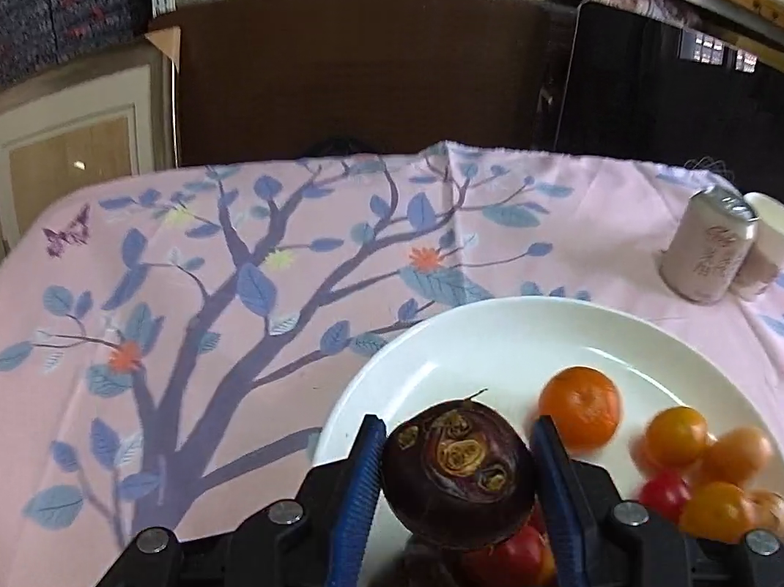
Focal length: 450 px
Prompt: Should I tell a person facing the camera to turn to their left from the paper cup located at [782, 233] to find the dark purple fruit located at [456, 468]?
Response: no

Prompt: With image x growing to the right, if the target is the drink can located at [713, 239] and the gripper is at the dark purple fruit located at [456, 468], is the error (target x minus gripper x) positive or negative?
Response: positive

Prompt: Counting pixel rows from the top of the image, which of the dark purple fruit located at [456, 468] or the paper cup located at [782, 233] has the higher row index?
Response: the dark purple fruit

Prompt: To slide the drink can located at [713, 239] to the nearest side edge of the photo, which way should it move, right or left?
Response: right

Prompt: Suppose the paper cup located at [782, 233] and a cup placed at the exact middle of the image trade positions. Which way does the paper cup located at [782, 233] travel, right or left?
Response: left

